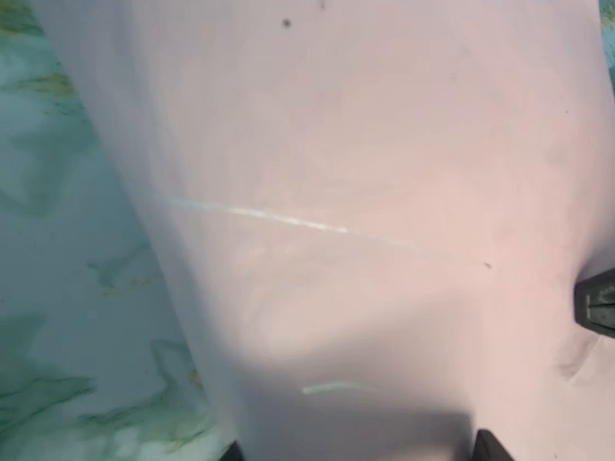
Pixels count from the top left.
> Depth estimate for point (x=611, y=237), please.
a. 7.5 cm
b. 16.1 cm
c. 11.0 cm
c.
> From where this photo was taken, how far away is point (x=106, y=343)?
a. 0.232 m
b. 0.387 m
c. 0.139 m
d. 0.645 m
c.
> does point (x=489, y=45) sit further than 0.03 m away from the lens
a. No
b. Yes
b.
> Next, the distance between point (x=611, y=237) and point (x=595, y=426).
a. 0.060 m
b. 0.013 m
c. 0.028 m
a.
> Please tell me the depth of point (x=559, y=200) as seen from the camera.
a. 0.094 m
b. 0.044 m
a.
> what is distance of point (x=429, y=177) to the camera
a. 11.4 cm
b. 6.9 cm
b.
